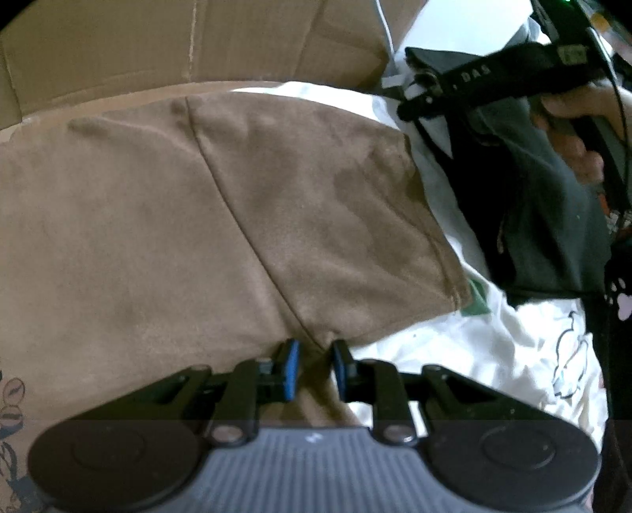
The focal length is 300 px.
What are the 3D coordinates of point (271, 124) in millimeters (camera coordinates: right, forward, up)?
(-32, 195, 113)

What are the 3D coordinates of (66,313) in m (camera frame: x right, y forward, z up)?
(-0.131, 0.112, -0.019)

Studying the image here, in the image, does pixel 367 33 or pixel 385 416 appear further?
pixel 367 33

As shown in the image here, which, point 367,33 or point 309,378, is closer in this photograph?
point 309,378

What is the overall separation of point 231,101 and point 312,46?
128 millimetres

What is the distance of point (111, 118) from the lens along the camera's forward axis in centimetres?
15.4

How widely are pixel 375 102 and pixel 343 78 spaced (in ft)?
0.21

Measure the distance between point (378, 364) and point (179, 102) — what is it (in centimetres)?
21.9

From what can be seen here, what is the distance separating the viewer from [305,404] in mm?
139

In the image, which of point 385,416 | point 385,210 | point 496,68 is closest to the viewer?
point 385,416

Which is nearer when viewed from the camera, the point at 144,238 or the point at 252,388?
the point at 252,388

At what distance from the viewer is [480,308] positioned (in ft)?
0.68

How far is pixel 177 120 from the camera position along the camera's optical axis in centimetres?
17.2

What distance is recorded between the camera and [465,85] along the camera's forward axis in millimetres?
143

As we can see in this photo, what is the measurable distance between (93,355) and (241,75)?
0.914 ft

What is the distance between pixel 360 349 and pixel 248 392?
9.3 centimetres

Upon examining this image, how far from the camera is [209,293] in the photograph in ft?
0.47

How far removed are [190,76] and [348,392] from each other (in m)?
0.30

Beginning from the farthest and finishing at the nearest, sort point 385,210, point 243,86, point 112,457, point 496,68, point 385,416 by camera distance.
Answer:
point 243,86, point 385,210, point 496,68, point 385,416, point 112,457

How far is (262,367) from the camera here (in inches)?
3.98

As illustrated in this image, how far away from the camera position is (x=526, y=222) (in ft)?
0.70

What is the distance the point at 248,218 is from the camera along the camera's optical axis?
0.552 ft

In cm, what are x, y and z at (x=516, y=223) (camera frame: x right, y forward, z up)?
(17.9, 21.5, 4.8)
